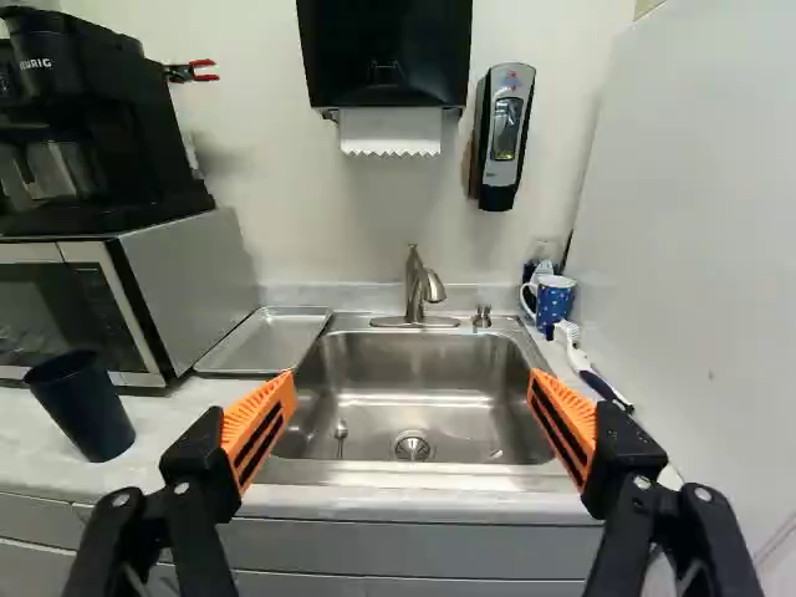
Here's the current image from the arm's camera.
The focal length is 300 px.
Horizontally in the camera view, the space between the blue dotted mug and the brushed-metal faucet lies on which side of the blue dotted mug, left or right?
left
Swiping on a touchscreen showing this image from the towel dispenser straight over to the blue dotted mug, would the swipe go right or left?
right
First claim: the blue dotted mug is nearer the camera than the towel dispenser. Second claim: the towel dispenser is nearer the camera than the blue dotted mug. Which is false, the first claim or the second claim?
the first claim
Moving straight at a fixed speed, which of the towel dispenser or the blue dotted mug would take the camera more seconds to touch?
the blue dotted mug
